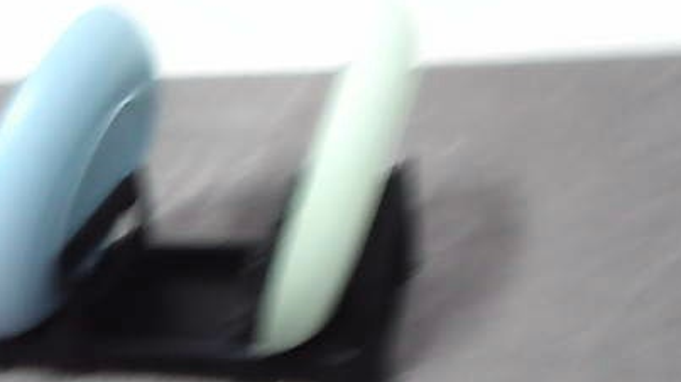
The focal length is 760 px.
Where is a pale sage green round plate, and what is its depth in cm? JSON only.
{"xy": [337, 183], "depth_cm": 31.2}
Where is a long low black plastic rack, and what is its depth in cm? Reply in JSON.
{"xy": [178, 308], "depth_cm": 48.3}
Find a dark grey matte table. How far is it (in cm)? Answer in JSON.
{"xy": [615, 245], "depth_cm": 48.2}
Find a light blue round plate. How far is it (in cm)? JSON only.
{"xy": [43, 176], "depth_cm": 35.4}
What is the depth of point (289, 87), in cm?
77.1
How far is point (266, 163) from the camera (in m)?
0.643
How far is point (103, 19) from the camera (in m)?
0.378
